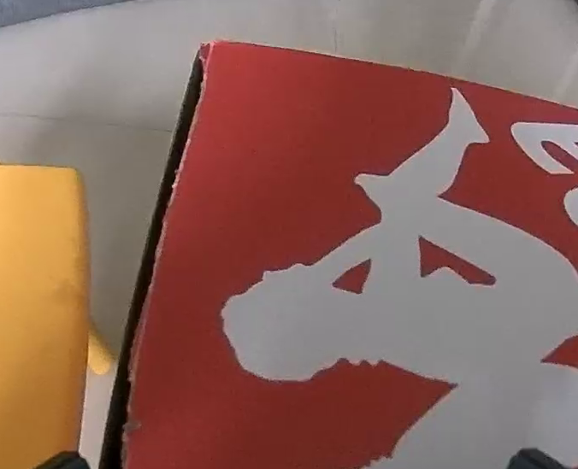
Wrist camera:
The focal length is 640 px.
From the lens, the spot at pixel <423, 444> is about 16cm away.
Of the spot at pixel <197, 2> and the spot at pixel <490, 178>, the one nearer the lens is the spot at pixel <490, 178>.
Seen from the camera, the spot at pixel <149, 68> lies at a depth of 93cm.
